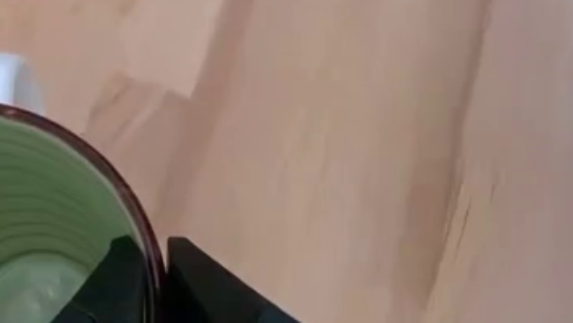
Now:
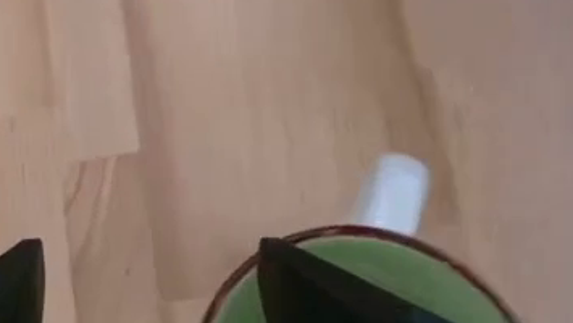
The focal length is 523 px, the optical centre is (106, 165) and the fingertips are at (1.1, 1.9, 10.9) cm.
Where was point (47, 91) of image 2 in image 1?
[128, 0]
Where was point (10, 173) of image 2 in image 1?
[52, 47]
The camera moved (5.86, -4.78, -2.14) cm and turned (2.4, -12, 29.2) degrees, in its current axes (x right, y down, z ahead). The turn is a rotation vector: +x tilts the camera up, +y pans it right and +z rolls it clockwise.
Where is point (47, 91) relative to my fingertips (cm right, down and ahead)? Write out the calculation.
In image 1: (128, 0)
Lens distortion: small
With the camera's turn undone = (128, 0) rotated by (-2.4, 12, -29.2) degrees = (155, 4)
Disparity in x = 155 - 47 = 108 px
Pixels from centre = 155 - 106 = 49 px
Depth = (focal length * move right - pixels from centre * move ahead) / disparity = (523 * 5.86 - 49 * (-2.14)) / 108 = (3064.78 - (-104.86)) / 108 = 3169.64 / 108 = 29.3 cm
Right of the camera = (x - centre x) * depth / focal length = (47 - 106) * 29.3 / 523 = -3.3 cm
Down from the camera = (y - centre y) * depth / focal length = (91 - 165) * 29.3 / 523 = -4.1 cm
Offset = (right, down, depth) - fingertips = (-3.3, -4.1, 29.3) - (1.1, 1.9, 10.9) = (-4.4, -6.0, 18.4) cm
Would the fingertips close on that exact spot? no
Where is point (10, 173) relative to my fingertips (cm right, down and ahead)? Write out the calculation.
In image 1: (52, 47)
Lens distortion: small
With the camera's turn undone = (52, 47) rotated by (-2.4, 12, -29.2) degrees = (113, 83)
Disparity in x = 113 - 10 = 103 px
Pixels from centre = 113 - 106 = 7 px
Depth = (focal length * move right - pixels from centre * move ahead) / disparity = (523 * 5.86 - 7 * (-2.14)) / 103 = (3064.78 - (-14.98)) / 103 = 3079.76 / 103 = 29.9 cm
Right of the camera = (x - centre x) * depth / focal length = (10 - 106) * 29.9 / 523 = -5.5 cm
Down from the camera = (y - centre y) * depth / focal length = (173 - 165) * 29.9 / 523 = 0.5 cm
Offset = (right, down, depth) - fingertips = (-5.5, 0.5, 29.9) - (1.1, 1.9, 10.9) = (-6.6, -1.4, 19.0) cm
Would the fingertips close on that exact spot? no
